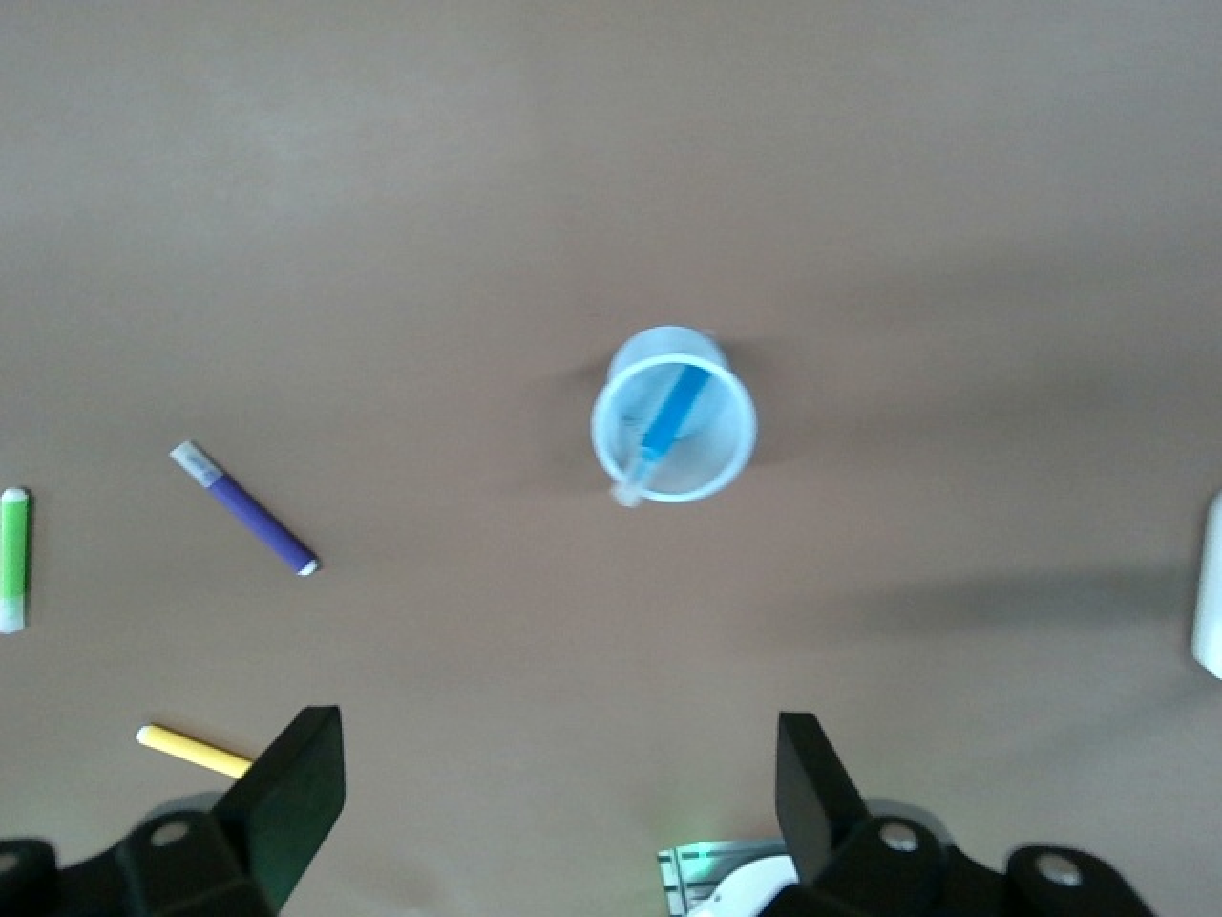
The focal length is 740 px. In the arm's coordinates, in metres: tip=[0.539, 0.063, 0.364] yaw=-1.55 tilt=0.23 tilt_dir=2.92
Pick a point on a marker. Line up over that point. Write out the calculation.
Marker: at (667, 419)
Going straight down, the gripper lands at: (624, 369)
Offset right in the picture: about 0.029 m
Offset up in the picture: about -0.017 m
Picture right, in the arm's axes = (cos(yaw), sin(yaw)) = (cos(-1.55), sin(-1.55)) = (0.021, -1.000)
Picture up, in the arm's axes = (-sin(yaw), cos(yaw)) = (1.000, 0.021)
Move = offset right * picture right + offset up * picture up = 0.029 * (0.021, -1.000) + (-0.017) * (1.000, 0.021) = (-0.016, -0.029) m
Target = tip + move = (0.539, 0.063) + (-0.016, -0.029) = (0.523, 0.034) m
Length of the move = sqrt((-0.016)^2 + (-0.029)^2) = 0.033 m
Lined up already (within 0.02 m)? 0.033 >= 0.02, so no
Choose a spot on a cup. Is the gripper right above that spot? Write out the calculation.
Cup: at (720, 461)
Going straight down, the gripper lands at: (624, 369)
Offset right in the picture: about 0.061 m
Offset up in the picture: about -0.041 m
Picture right, in the arm's axes = (cos(yaw), sin(yaw)) = (cos(-1.55), sin(-1.55)) = (0.021, -1.000)
Picture up, in the arm's axes = (-sin(yaw), cos(yaw)) = (1.000, 0.021)
Move = offset right * picture right + offset up * picture up = 0.061 * (0.021, -1.000) + (-0.041) * (1.000, 0.021) = (-0.040, -0.062) m
Target = tip + move = (0.539, 0.063) + (-0.040, -0.062) = (0.499, 0.001) m
Length of the move = sqrt((-0.040)^2 + (-0.062)^2) = 0.074 m
Lined up (within 0.02 m)? 0.074 >= 0.02, so no
